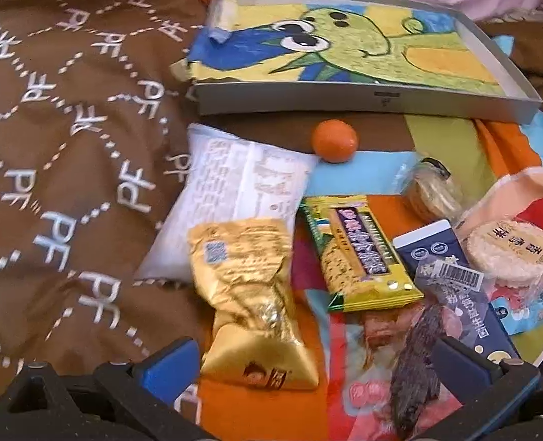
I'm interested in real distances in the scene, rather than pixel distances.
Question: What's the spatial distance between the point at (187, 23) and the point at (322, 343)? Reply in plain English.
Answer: Around 33.0 centimetres.

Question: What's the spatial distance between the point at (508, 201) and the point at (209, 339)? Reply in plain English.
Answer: Around 27.8 centimetres.

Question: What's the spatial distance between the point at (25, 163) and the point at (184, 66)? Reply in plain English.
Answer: Around 15.2 centimetres.

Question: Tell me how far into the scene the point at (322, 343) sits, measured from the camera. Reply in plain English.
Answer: Roughly 21.5 centimetres.

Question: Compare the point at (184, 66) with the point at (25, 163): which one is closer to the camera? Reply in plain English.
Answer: That's the point at (25, 163).

